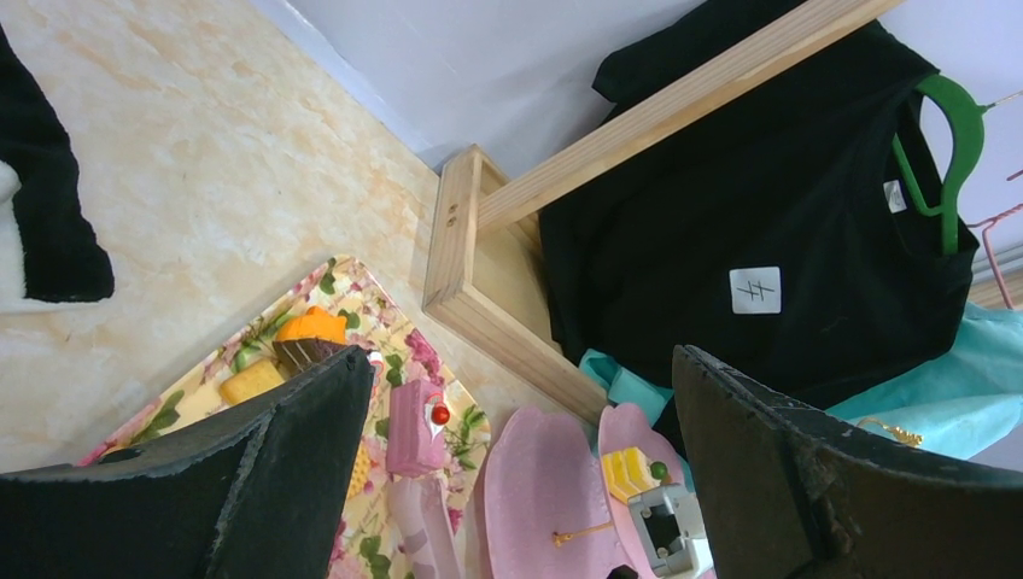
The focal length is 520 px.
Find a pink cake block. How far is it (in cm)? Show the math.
Location: (416, 451)
Opposite edges: (416, 380), (416, 475)
Size in pixels = 475 - 380 = 95 px
Actual size ≈ 6.9 cm
Distance from the camera = focal length × actual size / size in pixels = 520 × 6.9 / 95 = 37.8 cm
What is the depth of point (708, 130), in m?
0.568
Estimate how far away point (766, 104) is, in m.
0.527
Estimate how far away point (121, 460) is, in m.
0.073
